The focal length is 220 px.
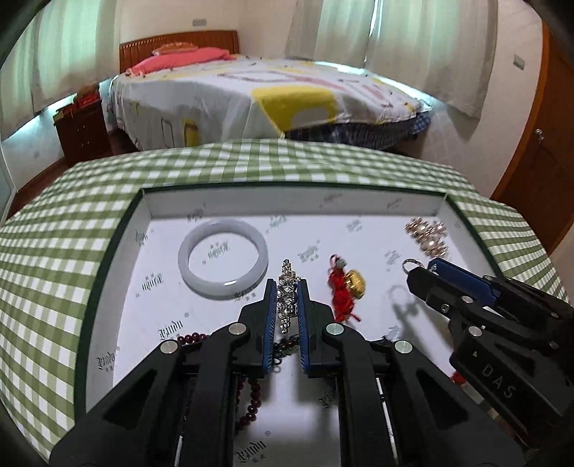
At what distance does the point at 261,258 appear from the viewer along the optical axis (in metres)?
0.161

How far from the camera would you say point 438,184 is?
344 mm

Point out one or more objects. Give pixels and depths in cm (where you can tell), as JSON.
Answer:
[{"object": "white bangle", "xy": [222, 266]}, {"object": "shallow white tray", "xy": [287, 203], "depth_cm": 19.7}, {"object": "bed", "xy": [269, 97], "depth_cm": 32.7}, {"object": "green check cloth", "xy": [54, 234]}]

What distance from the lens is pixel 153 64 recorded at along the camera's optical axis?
3.658ft

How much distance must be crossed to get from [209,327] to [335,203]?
151 millimetres

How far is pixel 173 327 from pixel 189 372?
0.232ft

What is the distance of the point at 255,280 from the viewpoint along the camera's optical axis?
0.152 metres

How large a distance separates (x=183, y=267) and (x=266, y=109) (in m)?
0.294

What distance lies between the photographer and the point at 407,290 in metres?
0.159

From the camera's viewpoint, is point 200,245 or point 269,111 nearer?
point 200,245

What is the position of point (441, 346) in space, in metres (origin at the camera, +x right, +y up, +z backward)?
(0.119, -0.088, -0.123)

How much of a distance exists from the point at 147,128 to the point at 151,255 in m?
0.845

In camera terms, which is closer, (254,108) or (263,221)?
(263,221)

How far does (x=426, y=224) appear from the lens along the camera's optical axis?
0.197 meters

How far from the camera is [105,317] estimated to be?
0.099 meters

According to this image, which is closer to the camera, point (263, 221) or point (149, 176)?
point (263, 221)

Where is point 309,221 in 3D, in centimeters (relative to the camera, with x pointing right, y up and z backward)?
(2.0, 0.9, -20.1)

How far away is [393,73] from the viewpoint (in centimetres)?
109.2
